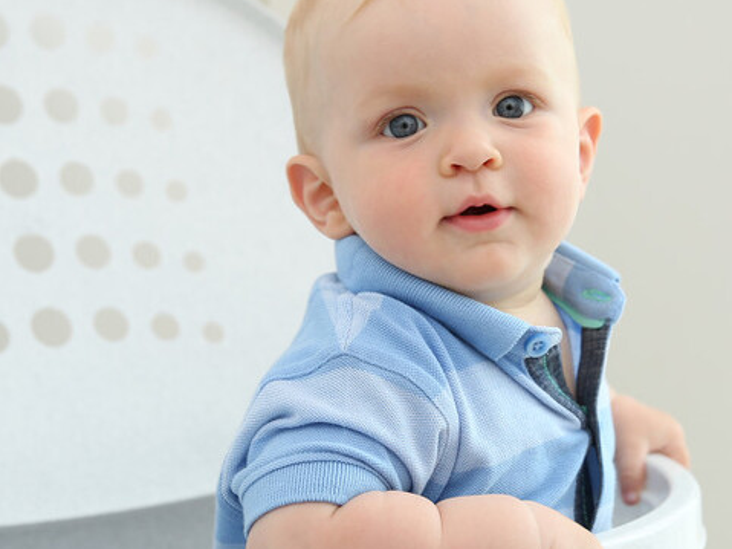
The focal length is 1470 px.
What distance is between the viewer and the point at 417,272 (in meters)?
0.72

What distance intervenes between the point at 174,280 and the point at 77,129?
0.40 ft

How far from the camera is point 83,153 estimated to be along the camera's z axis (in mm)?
1006

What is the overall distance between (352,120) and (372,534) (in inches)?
8.7

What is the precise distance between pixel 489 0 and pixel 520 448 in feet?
0.71

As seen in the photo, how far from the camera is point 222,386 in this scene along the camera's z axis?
100 centimetres

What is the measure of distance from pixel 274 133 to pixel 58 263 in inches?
7.0

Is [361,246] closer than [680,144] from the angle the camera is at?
Yes

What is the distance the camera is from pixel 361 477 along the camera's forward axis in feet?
2.07

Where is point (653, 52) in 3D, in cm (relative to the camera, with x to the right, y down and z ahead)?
(19, -14, 97)

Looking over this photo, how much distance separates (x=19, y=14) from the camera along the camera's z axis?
0.99m

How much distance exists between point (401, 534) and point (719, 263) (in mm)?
431

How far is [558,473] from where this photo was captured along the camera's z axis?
0.75 m

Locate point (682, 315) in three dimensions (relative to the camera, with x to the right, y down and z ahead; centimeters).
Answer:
(21, 3, 97)

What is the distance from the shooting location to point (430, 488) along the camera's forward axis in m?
0.69

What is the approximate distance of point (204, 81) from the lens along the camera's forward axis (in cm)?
103

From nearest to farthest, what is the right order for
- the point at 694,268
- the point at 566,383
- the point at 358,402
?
1. the point at 358,402
2. the point at 566,383
3. the point at 694,268

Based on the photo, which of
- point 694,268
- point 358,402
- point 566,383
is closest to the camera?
point 358,402

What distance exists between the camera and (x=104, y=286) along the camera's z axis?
999 mm

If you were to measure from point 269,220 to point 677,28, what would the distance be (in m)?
0.31

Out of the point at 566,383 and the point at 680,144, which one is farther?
the point at 680,144

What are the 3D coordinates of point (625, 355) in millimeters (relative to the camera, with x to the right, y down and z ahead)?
(179, 56, 1011)

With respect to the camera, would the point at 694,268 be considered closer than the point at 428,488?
No
